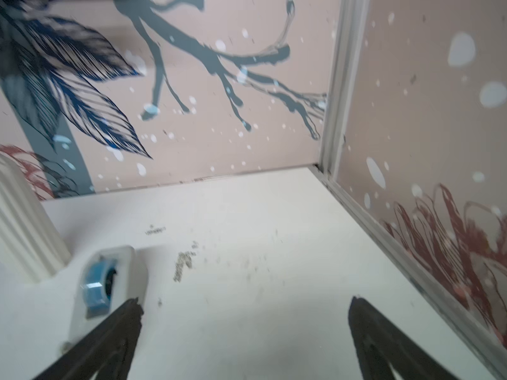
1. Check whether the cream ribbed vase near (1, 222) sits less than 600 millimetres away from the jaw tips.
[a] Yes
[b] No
a
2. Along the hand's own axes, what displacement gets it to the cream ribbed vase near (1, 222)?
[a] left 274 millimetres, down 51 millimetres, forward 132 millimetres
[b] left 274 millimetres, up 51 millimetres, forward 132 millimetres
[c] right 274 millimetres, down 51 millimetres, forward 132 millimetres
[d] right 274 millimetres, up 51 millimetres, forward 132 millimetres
a
